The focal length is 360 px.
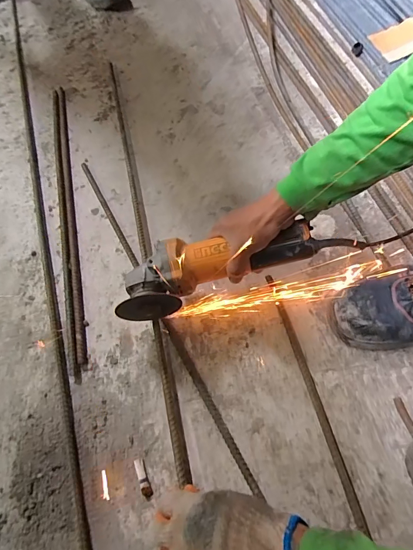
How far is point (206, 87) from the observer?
82.2cm

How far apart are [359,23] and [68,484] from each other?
3.745 ft

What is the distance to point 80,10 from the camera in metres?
1.028

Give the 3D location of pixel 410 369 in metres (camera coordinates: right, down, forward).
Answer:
(0.278, 0.128, 0.493)

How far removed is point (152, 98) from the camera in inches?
32.01

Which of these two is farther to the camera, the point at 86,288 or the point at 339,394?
the point at 86,288

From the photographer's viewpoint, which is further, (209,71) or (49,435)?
(209,71)

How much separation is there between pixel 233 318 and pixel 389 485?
27.9 cm

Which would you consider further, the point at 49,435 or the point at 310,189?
the point at 49,435

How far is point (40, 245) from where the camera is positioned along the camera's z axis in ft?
2.047

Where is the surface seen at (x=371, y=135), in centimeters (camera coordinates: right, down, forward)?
(17.0, -14.4, 37.3)

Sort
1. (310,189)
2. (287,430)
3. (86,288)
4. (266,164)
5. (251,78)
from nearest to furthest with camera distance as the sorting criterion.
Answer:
(310,189), (287,430), (86,288), (266,164), (251,78)

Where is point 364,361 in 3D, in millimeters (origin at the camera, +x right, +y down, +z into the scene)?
(219, 120, 503)

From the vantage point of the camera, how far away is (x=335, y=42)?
0.888m

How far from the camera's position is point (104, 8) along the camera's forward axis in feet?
3.282

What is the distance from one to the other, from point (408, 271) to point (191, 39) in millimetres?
810

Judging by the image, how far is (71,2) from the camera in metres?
1.058

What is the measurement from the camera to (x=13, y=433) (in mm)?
474

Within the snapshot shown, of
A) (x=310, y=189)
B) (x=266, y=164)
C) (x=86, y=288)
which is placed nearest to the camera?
(x=310, y=189)

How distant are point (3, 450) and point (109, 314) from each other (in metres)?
0.219

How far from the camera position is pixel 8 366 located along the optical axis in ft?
1.704

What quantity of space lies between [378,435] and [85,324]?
42.8 centimetres

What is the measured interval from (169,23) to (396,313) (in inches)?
37.57
